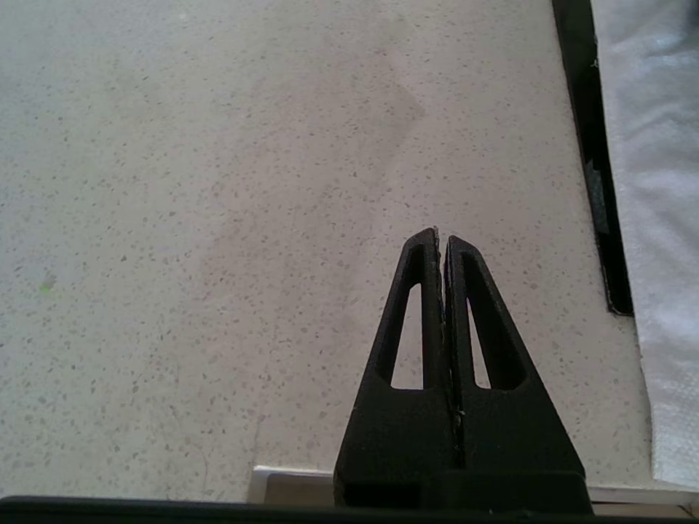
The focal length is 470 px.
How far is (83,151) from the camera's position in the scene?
1.081ft

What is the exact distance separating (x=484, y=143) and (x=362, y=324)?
0.514ft

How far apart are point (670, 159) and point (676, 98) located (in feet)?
0.195

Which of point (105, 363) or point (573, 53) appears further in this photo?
point (573, 53)

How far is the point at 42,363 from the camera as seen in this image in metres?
0.259

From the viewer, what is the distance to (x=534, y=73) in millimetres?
351

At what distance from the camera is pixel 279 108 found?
342 millimetres

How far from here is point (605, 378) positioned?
0.786ft

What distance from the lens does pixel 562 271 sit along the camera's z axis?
270mm

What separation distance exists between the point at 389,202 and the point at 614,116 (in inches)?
7.02

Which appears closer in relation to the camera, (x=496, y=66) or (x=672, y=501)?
(x=672, y=501)

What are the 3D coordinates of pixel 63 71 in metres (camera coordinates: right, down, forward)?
(-0.211, -0.142, 0.371)

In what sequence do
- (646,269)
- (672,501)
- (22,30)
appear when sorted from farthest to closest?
(22,30)
(646,269)
(672,501)

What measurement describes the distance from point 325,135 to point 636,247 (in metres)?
0.212

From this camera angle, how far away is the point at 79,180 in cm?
31.7

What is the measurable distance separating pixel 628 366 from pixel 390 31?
0.993 ft

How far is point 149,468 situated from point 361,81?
282mm

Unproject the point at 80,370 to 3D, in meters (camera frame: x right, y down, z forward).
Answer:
(-0.139, 0.056, 0.256)

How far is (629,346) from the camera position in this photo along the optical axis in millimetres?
247

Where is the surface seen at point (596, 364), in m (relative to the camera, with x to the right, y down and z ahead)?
(0.133, 0.056, 0.243)

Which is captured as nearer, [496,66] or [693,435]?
[693,435]

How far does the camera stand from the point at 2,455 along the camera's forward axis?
0.238 metres

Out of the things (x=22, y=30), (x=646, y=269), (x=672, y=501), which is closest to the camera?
(x=672, y=501)
